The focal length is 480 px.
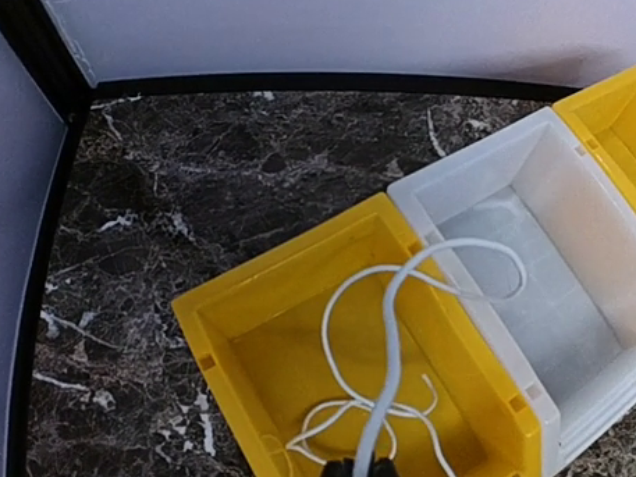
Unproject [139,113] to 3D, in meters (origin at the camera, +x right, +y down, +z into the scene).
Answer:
(-0.146, -0.100, 0.362)

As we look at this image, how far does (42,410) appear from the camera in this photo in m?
0.275

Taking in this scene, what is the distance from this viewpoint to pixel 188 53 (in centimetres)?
37.5

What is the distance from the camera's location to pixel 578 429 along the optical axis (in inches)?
8.60

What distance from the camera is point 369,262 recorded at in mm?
280

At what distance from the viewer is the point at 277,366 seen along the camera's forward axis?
0.280 meters

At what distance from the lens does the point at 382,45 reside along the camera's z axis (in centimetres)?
36.1

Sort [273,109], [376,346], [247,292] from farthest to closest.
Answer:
[273,109] → [376,346] → [247,292]

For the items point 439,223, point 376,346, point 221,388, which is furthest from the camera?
point 439,223

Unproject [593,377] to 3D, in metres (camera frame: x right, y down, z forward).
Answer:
(0.179, 0.093, 0.267)

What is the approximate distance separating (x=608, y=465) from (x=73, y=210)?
0.419 m

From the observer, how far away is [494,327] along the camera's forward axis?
210mm

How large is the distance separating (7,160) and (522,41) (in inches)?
16.95

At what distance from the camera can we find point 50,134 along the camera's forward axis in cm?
38.9

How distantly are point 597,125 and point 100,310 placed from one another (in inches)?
15.31

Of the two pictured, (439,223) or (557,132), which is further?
(439,223)

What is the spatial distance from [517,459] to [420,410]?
7.0 centimetres

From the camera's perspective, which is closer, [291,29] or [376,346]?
[376,346]

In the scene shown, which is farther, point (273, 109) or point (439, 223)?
point (273, 109)

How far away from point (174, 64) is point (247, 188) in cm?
15.1

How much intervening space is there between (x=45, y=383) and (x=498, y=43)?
16.82 inches

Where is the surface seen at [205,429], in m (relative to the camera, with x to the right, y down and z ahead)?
(-0.070, 0.116, 0.271)

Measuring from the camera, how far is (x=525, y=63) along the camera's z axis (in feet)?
1.193
